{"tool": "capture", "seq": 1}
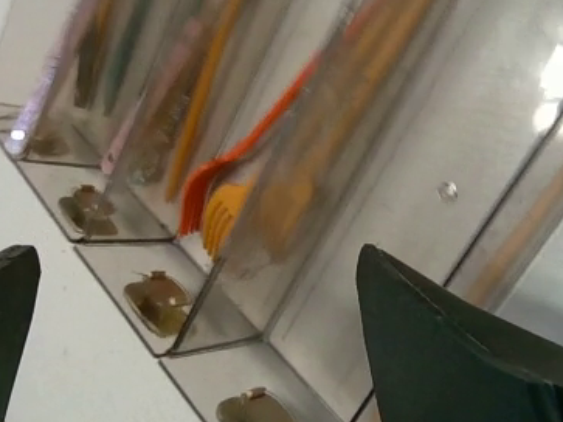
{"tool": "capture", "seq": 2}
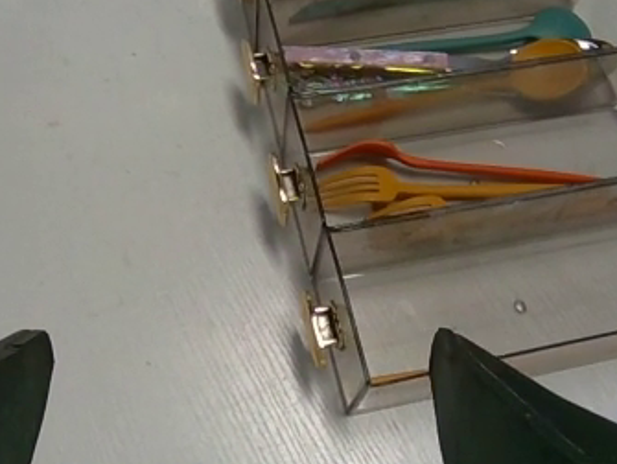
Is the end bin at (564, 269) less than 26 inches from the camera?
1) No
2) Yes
2

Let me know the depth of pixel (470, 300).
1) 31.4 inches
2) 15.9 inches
2

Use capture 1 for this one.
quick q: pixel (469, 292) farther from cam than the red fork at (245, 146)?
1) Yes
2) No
2

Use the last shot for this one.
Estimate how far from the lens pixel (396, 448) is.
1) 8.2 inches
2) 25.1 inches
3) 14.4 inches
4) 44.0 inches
3

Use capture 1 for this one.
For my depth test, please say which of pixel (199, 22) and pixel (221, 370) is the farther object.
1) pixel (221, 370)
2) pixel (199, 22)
2

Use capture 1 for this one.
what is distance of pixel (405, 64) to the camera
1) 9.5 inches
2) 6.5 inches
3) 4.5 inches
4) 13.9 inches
1

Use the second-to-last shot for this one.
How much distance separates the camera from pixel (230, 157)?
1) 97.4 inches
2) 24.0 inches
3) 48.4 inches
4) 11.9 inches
4

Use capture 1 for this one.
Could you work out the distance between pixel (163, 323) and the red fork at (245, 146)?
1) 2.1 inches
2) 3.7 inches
2

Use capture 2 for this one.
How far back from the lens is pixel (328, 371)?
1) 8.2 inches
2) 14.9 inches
2

